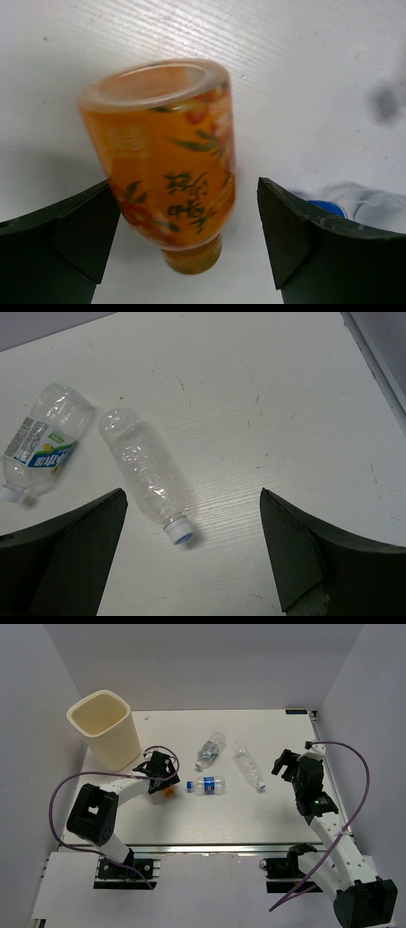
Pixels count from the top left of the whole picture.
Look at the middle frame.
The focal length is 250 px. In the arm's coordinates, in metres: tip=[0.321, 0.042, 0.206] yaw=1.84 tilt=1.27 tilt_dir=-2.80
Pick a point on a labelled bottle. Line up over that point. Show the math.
Labelled bottle: pixel (44, 442)
Going straight down, the gripper lands at: (231, 533)
Error right in the image ≈ -0.267 m
Error up in the image ≈ 0.130 m
Image right, in the arm's axes = (cos(yaw), sin(yaw)) = (cos(1.84), sin(1.84)) = (-0.266, 0.964)
Image up, in the arm's axes = (-sin(yaw), cos(yaw)) = (-0.964, -0.266)
Move = error right × image right + error up × image up = -0.267 × (-0.266, 0.964) + 0.130 × (-0.964, -0.266) = (-0.054, -0.292) m
Goal = tip + move = (0.321, 0.042) + (-0.054, -0.292) = (0.267, -0.250) m
Length of the move = √((-0.054)² + (-0.292)²) = 0.297 m
Lined up before the move (within 0.02 m)? 0.297 ≥ 0.02, so no
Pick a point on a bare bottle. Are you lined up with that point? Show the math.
Bare bottle: pixel (146, 470)
Going straight down, the gripper lands at: (231, 533)
Error right in the image ≈ -0.120 m
Error up in the image ≈ 0.090 m
Image right, in the arm's axes = (cos(yaw), sin(yaw)) = (cos(1.84), sin(1.84)) = (-0.266, 0.964)
Image up, in the arm's axes = (-sin(yaw), cos(yaw)) = (-0.964, -0.266)
Move = error right × image right + error up × image up = -0.120 × (-0.266, 0.964) + 0.090 × (-0.964, -0.266) = (-0.055, -0.140) m
Goal = tip + move = (0.321, 0.042) + (-0.055, -0.140) = (0.266, -0.098) m
Length of the move = √((-0.055)² + (-0.140)²) = 0.150 m
Lined up (within 0.02 m)? 0.150 ≥ 0.02, so no
